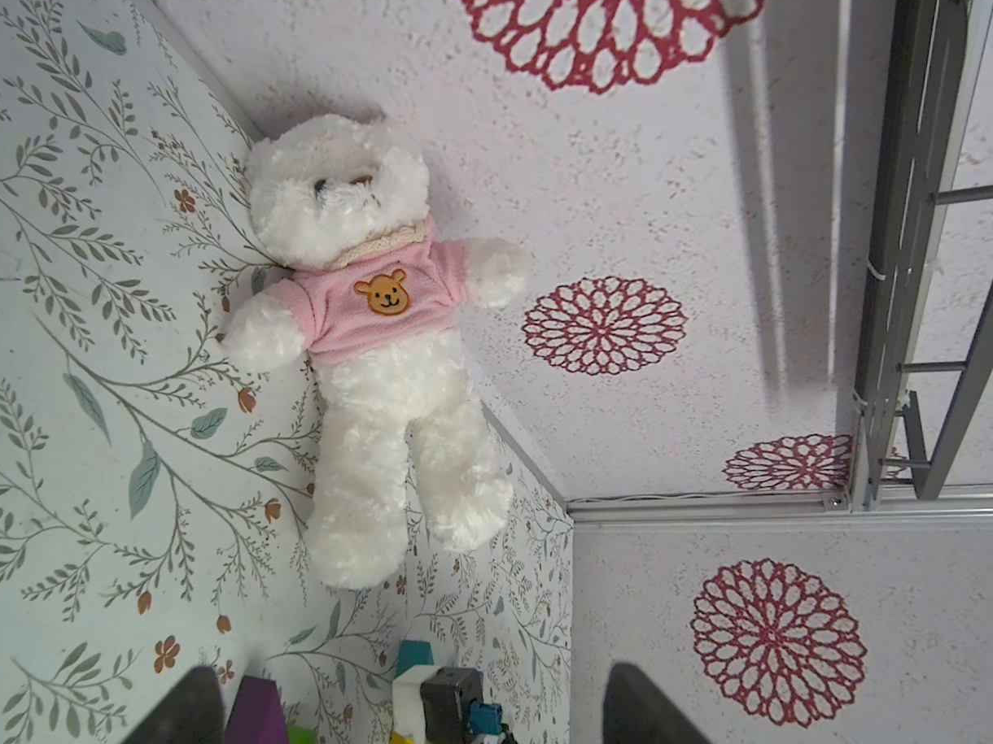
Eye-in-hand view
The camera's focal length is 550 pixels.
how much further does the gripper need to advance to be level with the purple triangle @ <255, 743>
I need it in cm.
12.8
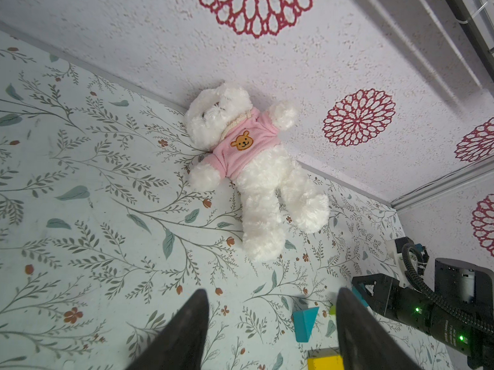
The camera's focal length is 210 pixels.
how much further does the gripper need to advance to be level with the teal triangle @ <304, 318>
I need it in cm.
15.0
